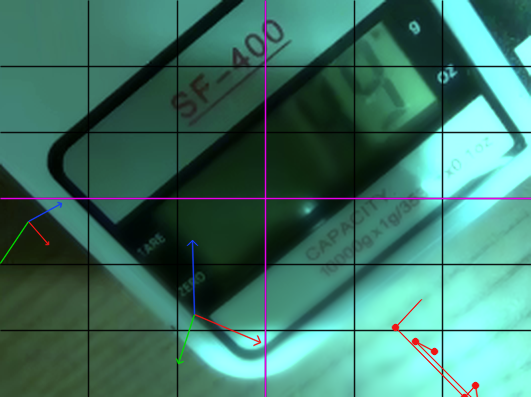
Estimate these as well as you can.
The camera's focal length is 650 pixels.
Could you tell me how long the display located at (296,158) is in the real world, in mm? ~51 mm.
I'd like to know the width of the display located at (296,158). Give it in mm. ~20 mm.
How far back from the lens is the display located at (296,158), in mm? ~114 mm.
